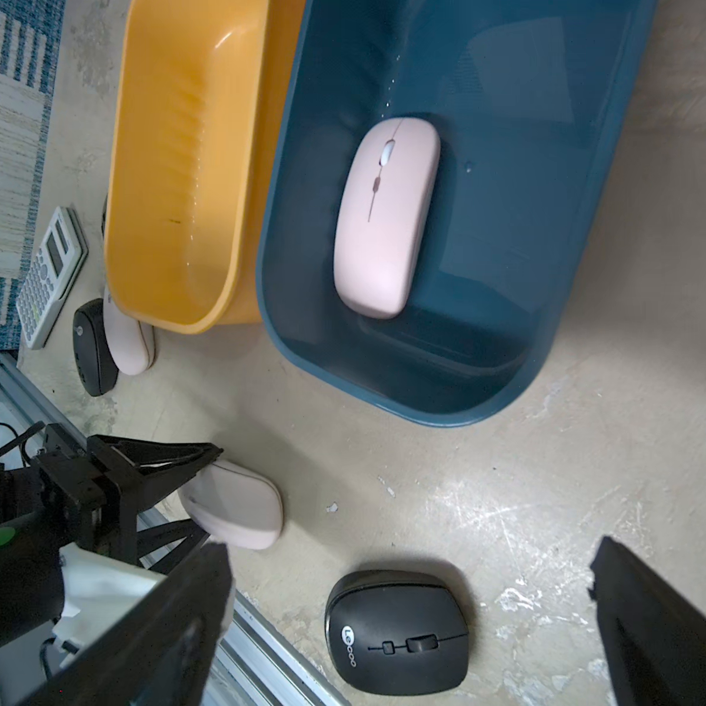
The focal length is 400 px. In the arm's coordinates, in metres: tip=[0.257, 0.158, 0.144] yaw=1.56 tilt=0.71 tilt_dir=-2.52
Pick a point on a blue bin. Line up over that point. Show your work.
Blue bin: at (516, 75)
Going straight down, the gripper lands at: (524, 473)
Gap right in the picture ≈ 0.003 m
Gap up in the picture ≈ 0.200 m
Picture right, in the arm's axes = (cos(yaw), sin(yaw)) = (cos(1.56), sin(1.56)) = (0.011, 1.000)
Picture up, in the arm's axes = (-sin(yaw), cos(yaw)) = (-1.000, 0.011)
Move = gap right * picture right + gap up * picture up = 0.003 * (0.011, 1.000) + 0.200 * (-1.000, 0.011) = (-0.200, 0.005) m
Goal = tip + move = (0.257, 0.158) + (-0.200, 0.005) = (0.057, 0.163) m
Length of the move = sqrt((-0.200)^2 + 0.005^2) = 0.200 m
Lined up already (within 0.02 m)? 0.200 >= 0.02, so no
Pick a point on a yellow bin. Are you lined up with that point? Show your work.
Yellow bin: at (206, 52)
Going straight down, the gripper lands at: (524, 473)
Gap right in the picture ≈ -0.254 m
Gap up in the picture ≈ 0.304 m
Picture right, in the arm's axes = (cos(yaw), sin(yaw)) = (cos(1.56), sin(1.56)) = (0.011, 1.000)
Picture up, in the arm's axes = (-sin(yaw), cos(yaw)) = (-1.000, 0.011)
Move = gap right * picture right + gap up * picture up = -0.254 * (0.011, 1.000) + 0.304 * (-1.000, 0.011) = (-0.307, -0.251) m
Goal = tip + move = (0.257, 0.158) + (-0.307, -0.251) = (-0.050, -0.093) m
Length of the move = sqrt((-0.307)^2 + (-0.251)^2) = 0.397 m
Lined up (within 0.02 m)? 0.397 >= 0.02, so no
